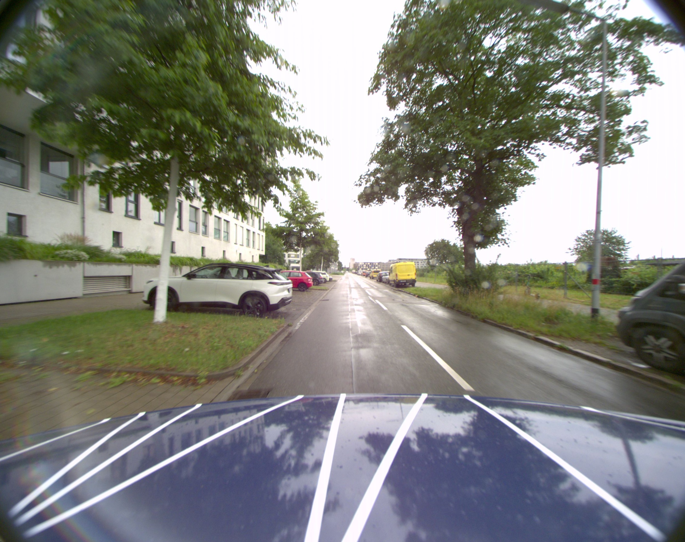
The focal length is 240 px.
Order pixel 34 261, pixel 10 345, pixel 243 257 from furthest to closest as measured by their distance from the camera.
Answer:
1. pixel 243 257
2. pixel 34 261
3. pixel 10 345

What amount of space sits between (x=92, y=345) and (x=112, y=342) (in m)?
0.28

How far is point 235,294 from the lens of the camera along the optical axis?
722 centimetres

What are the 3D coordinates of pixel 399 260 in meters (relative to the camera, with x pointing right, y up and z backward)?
(5.52, 1.30, -23.79)

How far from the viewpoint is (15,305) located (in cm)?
719

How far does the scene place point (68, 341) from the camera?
4499 millimetres

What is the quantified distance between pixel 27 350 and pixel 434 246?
7316 centimetres

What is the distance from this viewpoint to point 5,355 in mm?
3743

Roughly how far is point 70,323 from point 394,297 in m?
12.6

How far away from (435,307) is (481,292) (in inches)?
80.7

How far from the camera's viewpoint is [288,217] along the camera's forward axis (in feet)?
64.2

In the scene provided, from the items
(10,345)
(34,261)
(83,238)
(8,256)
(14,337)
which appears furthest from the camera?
(83,238)

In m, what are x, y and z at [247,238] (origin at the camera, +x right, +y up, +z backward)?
(-12.69, 4.67, -31.64)

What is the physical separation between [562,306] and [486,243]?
4.16 metres

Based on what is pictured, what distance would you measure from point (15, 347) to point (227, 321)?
12.0 feet

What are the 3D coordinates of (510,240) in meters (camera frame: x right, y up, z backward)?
(7.69, 1.54, -11.09)

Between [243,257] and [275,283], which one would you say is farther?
[243,257]

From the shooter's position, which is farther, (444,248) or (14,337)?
(444,248)

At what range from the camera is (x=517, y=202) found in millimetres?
10029

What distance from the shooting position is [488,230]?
10.6 m

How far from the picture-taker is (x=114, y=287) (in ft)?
34.5

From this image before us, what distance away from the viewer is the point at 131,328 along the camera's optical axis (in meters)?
5.09

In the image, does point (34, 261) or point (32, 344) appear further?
point (34, 261)
